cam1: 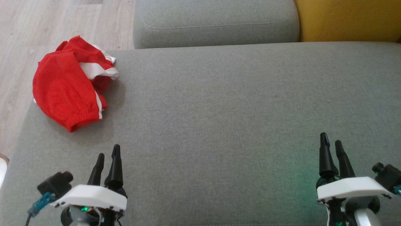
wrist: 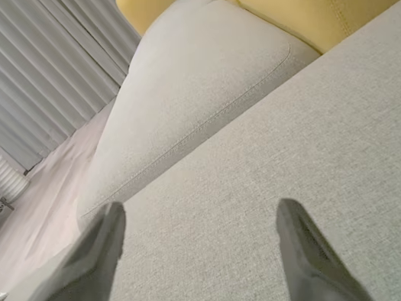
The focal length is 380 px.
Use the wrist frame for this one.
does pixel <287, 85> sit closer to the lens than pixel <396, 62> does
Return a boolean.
False
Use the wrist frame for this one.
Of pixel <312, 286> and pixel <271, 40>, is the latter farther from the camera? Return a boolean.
True
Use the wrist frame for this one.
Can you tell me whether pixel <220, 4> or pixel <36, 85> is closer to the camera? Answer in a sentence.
Pixel <220, 4> is nearer the lens.
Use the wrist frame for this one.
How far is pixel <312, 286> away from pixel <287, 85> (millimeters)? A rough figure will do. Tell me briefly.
Approximately 390 millimeters.
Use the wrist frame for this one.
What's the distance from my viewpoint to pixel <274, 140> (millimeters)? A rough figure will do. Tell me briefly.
337 millimeters.
